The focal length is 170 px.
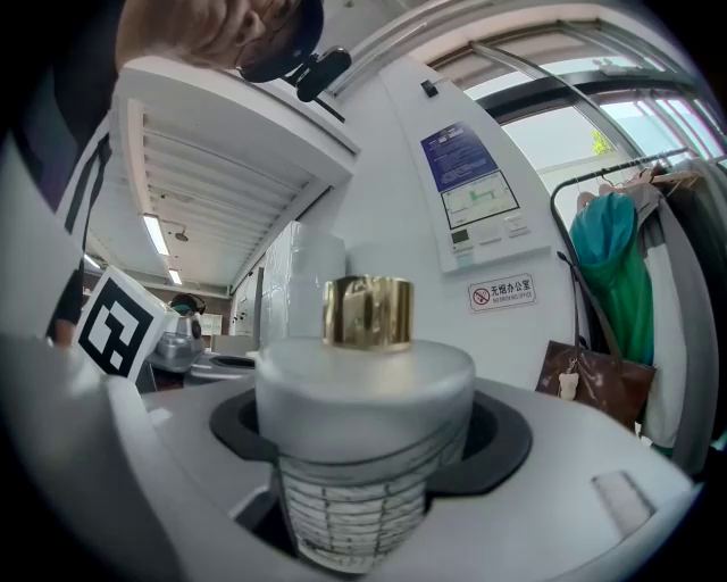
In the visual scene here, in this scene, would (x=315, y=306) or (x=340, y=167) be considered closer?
(x=315, y=306)

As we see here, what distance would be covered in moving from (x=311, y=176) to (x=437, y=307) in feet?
5.433

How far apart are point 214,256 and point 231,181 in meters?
2.093

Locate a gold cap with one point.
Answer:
[368, 314]

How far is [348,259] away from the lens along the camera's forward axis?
111.3 centimetres

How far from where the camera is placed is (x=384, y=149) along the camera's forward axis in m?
1.054

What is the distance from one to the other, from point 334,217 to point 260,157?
3.003ft

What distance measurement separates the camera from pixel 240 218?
1884 mm

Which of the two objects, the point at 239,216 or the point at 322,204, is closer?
the point at 322,204

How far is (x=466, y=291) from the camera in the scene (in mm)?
622

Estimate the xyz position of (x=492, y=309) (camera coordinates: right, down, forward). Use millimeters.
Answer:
(465, 82, 547)

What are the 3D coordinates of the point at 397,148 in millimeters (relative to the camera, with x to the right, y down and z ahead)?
(210, -949, 973)

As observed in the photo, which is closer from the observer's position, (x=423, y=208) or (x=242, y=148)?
(x=423, y=208)

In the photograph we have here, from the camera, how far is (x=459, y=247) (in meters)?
0.622

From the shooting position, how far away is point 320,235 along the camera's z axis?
2.974 feet

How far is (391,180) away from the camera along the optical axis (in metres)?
0.965

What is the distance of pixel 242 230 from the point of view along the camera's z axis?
2.121 metres

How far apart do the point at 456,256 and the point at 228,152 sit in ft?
6.258
